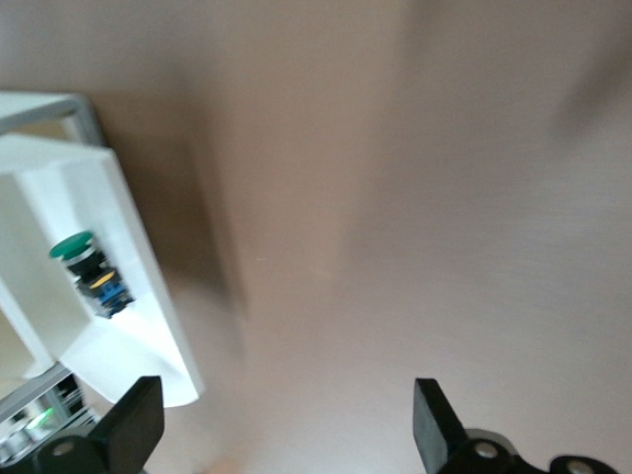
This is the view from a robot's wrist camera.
For this image, determine the depth of the drawer located at [126, 224].
A: 185 mm
B: 337 mm
C: 614 mm
D: 102 mm
B
What is the direct line distance between point [351, 402] and the drawer located at [126, 224]?
A: 261 mm
B: 125 mm
C: 545 mm
A
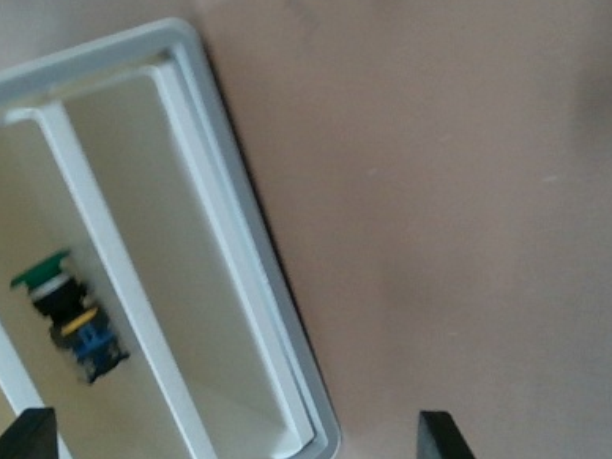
For this image, determine the depth of the green-capped button located at [70, 319].
A: 366 mm
B: 232 mm
C: 147 mm
A
What is the direct line distance between the green-capped button located at [70, 319] and point [108, 46]?
A: 170 mm
B: 36 mm
C: 78 mm
A
